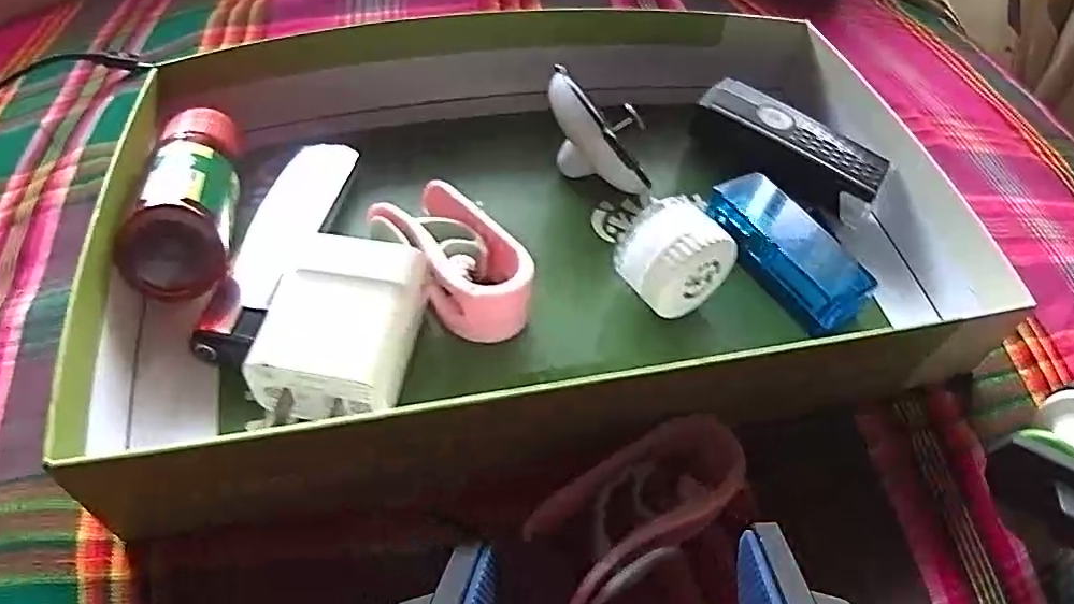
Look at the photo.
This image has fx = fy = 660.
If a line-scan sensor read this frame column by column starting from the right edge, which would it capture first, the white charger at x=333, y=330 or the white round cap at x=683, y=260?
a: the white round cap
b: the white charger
a
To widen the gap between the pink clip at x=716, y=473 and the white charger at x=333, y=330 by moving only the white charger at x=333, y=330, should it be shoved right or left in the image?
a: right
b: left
b
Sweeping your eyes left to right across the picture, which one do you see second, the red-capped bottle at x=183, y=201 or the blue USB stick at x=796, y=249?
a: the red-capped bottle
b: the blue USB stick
b
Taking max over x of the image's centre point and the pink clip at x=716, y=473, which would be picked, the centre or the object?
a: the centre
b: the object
b
